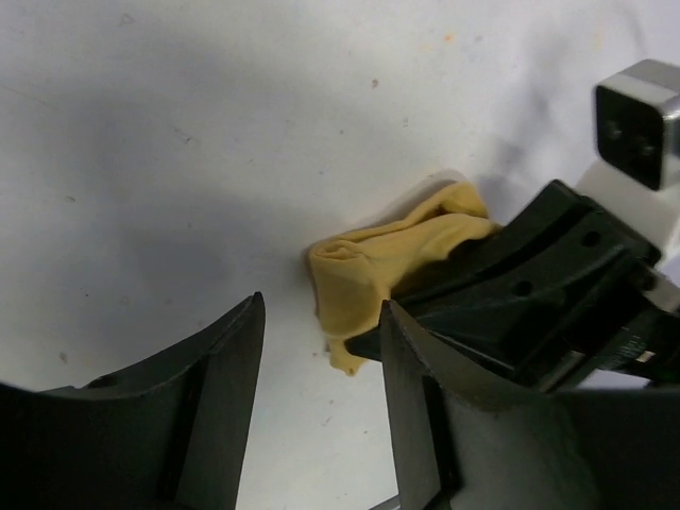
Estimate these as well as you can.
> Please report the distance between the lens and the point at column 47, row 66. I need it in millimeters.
97
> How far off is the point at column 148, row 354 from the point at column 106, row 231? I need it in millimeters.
49
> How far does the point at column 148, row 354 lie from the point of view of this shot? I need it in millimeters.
146
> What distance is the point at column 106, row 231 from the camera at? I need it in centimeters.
12.1
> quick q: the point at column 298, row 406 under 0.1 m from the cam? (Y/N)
N
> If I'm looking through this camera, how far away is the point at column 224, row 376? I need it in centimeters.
9.8
